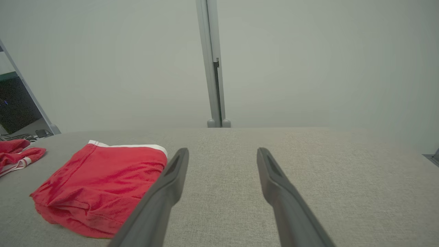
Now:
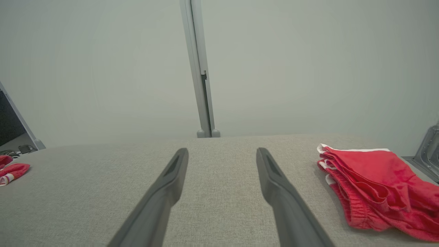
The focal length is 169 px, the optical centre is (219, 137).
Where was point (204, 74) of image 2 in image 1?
[216, 62]
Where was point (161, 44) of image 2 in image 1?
[173, 30]
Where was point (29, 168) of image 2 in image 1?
[45, 152]
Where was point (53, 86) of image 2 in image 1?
[67, 72]
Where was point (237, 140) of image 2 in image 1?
[249, 131]
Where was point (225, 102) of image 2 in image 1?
[237, 91]
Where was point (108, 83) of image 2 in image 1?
[120, 70]
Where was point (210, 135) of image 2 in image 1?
[221, 125]
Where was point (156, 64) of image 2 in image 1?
[167, 51]
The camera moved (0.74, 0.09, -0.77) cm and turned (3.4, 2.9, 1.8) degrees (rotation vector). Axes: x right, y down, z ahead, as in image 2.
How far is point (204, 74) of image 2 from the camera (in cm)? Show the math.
Match in image 1: (216, 62)
Lens distortion: small
With the camera's turn undone = (216, 62) rotated by (-3.4, -2.9, -1.8) degrees = (205, 74)
Shift in x = 205 − 204 = 1 px, too small to triangulate
Depth by eye ≈ 69.6 cm
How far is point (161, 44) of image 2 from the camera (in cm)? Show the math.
Match in image 1: (173, 30)
Lens distortion: small
With the camera's turn undone = (173, 30) rotated by (-3.4, -2.9, -1.8) degrees = (162, 44)
Shift in x = 162 − 161 = 1 px, too small to triangulate
Depth by eye ≈ 65.2 cm
